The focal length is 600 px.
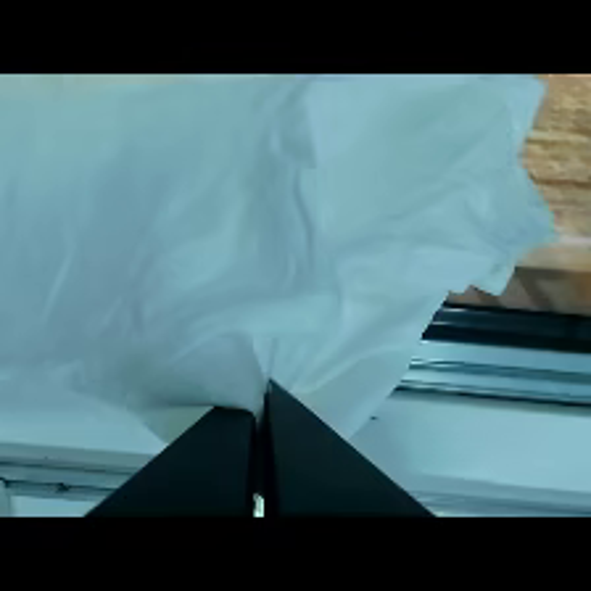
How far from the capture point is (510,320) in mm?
427

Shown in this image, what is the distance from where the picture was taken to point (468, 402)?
1.467ft

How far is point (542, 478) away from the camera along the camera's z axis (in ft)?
1.515

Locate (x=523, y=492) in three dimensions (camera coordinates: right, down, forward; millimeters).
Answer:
(205, 128, 466)

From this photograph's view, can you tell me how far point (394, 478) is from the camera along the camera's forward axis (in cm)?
46.4

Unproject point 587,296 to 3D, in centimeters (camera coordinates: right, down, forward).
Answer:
(22.5, -1.9, 41.4)

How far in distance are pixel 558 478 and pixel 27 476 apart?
41.1 centimetres

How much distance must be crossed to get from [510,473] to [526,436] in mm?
32

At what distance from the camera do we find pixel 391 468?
1.513 ft

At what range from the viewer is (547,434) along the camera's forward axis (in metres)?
0.452

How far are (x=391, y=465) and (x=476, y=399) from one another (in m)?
0.080

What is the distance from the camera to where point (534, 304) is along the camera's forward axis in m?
0.421

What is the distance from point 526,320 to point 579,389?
0.226 ft

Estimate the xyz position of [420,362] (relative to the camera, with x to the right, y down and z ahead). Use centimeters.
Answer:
(11.9, 2.7, 43.9)

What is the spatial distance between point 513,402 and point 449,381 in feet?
0.165

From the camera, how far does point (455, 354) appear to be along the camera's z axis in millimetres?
437

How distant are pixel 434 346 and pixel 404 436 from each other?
7.2cm

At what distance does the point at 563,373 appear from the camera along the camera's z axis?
439 mm
